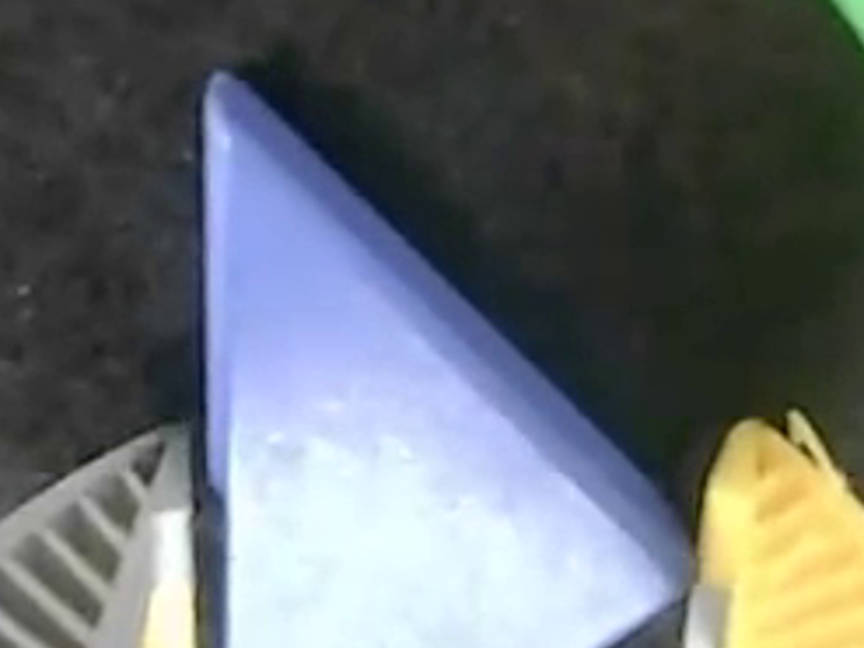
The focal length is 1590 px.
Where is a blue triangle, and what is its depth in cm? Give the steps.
Pixel: (442, 537)
Opposite edges: (214, 486), (644, 482)
Apparent size = sqrt((644 - 214)^2 + (486 - 482)^2) = 430 px
True size: about 2.9 cm
Distance from the camera = focal length * true size / apparent size = 1590 * 2.9 / 430 = 10.7 cm
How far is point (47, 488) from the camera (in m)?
0.113
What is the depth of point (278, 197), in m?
0.098
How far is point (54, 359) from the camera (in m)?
0.108
